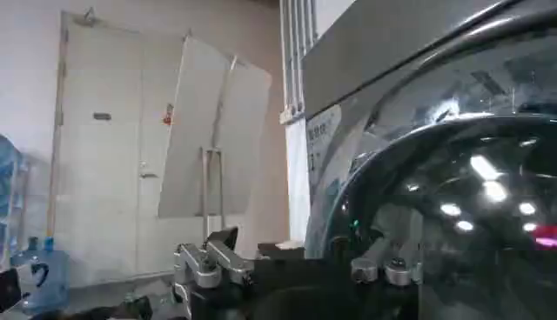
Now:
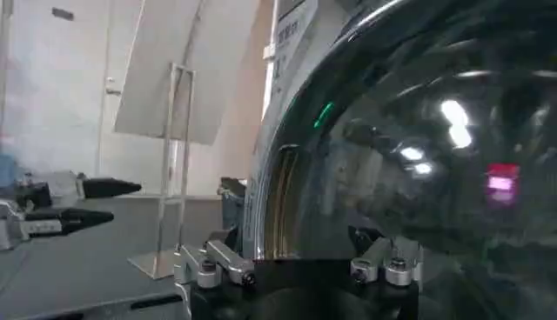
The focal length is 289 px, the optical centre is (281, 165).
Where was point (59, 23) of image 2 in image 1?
[99, 125]
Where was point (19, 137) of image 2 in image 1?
[69, 231]
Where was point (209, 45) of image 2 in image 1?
[233, 125]
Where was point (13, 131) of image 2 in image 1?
[63, 226]
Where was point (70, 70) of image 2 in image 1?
[109, 163]
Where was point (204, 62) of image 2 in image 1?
[230, 141]
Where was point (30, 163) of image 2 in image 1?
[80, 256]
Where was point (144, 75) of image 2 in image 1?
[180, 163]
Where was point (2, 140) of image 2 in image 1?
[54, 236]
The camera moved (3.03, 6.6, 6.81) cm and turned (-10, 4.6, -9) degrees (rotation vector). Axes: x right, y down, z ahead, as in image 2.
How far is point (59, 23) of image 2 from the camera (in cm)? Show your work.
Match in image 1: (99, 125)
Lens distortion: small
Corrected for the turn = (99, 125) rotated by (10, -4.6, 9) degrees = (68, 34)
Disparity in y = 34 − 23 = 11 px
Pixels from centre = 34 − 165 = -131 px
Depth = (focal length × move down − pixels from centre × move ahead) ÷ disparity = (289 × 6.6 − (-131) × 6.81) ÷ 11 = (1907.4 − (-892.11)) ÷ 11 = 2799.51 ÷ 11 = 254.5 cm
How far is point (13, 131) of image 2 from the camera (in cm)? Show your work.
Match in image 1: (63, 226)
Lens distortion: small
Corrected for the turn = (63, 226) rotated by (10, -4.6, 9) degrees = (24, 139)
Disparity in x = 24 − 13 = 11 px
Pixels from centre = 24 − 281 = -257 px
Depth = (focal length × move right − pixels from centre × move ahead) ÷ disparity = (289 × 3.03 − (-257) × 6.81) ÷ 11 = (875.67 − (-1750.17)) ÷ 11 = 2625.84 ÷ 11 = 238.7 cm
